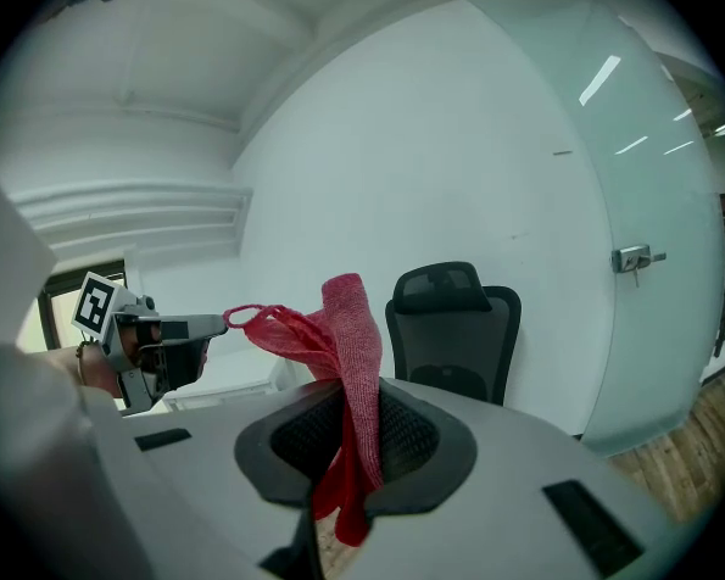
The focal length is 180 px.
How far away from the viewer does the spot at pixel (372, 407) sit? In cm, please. about 8.5 centimetres
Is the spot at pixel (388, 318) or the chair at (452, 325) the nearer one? the chair at (452, 325)
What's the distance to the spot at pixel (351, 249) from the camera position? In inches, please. about 37.2 inches
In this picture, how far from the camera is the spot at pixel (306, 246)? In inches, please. about 43.7 inches
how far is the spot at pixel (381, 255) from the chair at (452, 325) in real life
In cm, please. about 44.7 centimetres
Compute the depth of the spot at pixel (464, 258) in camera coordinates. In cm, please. about 67.2 centimetres
